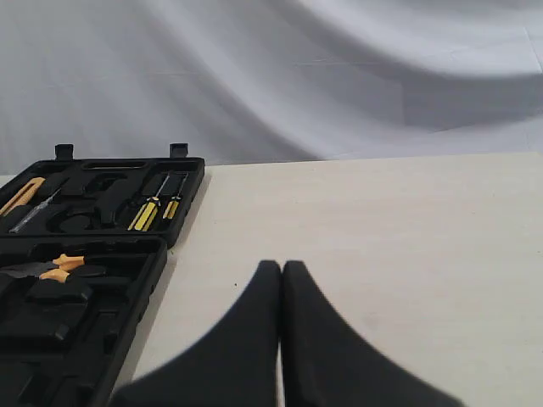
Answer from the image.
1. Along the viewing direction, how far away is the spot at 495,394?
30.9 centimetres
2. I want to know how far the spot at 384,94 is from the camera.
101.3 centimetres
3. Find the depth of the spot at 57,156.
69.3 centimetres
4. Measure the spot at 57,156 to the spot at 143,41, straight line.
44.9 centimetres
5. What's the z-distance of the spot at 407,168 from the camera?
66.4 centimetres
